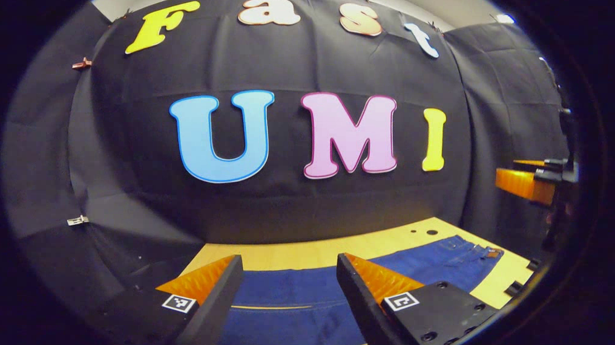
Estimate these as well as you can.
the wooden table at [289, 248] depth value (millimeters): 741
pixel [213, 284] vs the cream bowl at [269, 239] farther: cream bowl not visible
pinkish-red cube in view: no
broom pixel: can't see any broom
